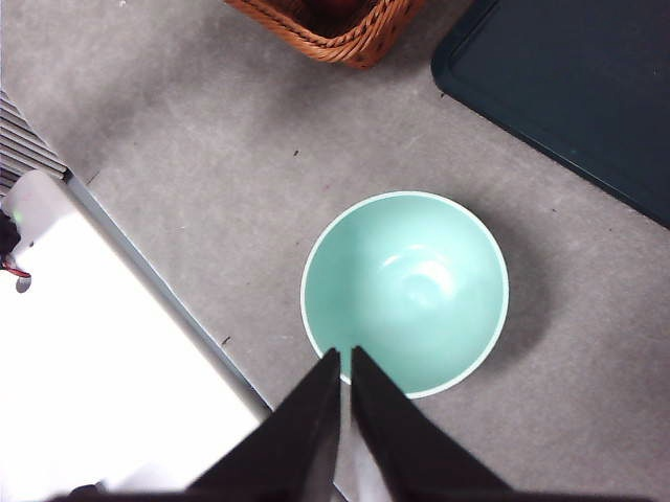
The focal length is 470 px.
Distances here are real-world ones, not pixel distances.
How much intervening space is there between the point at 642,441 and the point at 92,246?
438mm

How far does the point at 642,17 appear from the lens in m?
0.314

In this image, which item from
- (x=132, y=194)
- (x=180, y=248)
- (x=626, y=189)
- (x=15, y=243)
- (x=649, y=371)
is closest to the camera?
(x=649, y=371)

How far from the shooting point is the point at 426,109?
354mm

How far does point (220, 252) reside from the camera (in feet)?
1.251

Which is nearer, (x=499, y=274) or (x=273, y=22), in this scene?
(x=499, y=274)

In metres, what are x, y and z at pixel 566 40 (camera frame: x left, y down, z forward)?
(-0.155, -0.145, 0.328)

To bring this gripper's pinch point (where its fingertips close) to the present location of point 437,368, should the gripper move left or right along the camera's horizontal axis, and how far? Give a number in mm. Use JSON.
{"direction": "right", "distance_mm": 49}

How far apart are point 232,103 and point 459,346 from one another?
289mm

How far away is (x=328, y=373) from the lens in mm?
105

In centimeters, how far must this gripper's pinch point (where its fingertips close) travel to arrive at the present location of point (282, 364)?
22.7

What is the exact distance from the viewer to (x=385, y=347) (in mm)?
289

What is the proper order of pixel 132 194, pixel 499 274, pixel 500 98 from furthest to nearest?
1. pixel 132 194
2. pixel 500 98
3. pixel 499 274

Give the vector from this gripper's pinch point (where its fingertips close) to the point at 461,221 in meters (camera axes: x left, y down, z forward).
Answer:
(-0.064, -0.045, 0.139)

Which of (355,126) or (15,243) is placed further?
(15,243)

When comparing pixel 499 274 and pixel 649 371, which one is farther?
pixel 649 371

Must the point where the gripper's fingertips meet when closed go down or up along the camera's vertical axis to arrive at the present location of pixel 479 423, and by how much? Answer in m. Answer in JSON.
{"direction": "down", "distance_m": 0.076}

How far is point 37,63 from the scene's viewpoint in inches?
20.78

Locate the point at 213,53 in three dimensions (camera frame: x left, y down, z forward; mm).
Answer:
(121, -183, 441)

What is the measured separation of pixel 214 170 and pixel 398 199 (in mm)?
202

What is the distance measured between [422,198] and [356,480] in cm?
18.4

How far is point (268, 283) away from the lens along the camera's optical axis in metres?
0.360

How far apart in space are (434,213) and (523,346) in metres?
0.100

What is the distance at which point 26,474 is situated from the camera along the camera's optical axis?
384 millimetres

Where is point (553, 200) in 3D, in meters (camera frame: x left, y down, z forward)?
(-0.136, -0.032, 0.307)

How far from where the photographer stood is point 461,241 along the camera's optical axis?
0.910 feet

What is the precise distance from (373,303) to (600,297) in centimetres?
13.6
